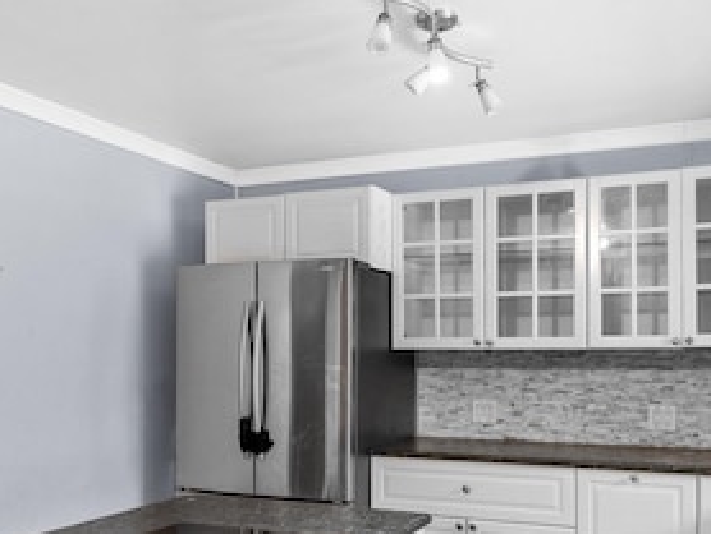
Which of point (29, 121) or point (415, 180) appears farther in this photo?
point (415, 180)

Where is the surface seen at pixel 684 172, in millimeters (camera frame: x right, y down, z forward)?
(1373, -378, 3514)

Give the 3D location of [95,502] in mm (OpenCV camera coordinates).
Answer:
(-1147, 1041, 3411)

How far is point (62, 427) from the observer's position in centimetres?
328

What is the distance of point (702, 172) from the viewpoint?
349 centimetres

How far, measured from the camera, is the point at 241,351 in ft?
11.6

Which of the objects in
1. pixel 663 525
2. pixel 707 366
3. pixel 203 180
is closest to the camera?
pixel 663 525

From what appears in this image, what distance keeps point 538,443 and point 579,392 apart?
0.31 m

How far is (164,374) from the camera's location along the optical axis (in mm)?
3908

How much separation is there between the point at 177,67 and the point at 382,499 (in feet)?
6.55

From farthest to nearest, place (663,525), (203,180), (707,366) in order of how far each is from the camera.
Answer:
(203,180) → (707,366) → (663,525)

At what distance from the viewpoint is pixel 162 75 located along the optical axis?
3056 millimetres

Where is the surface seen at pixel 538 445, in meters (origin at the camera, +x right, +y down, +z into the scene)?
(0.86, 0.86, 3.77)

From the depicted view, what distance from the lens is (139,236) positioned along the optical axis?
12.6ft

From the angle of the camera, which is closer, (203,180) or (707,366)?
(707,366)

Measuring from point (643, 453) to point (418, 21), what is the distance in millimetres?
2100

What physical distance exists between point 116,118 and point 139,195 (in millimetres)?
401

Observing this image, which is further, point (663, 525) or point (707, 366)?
point (707, 366)

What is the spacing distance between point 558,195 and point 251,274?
4.65 ft

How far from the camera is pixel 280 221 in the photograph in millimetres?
3967

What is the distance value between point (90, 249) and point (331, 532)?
2.06 m

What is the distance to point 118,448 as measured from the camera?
3.56 m

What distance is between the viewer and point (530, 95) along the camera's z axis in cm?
335
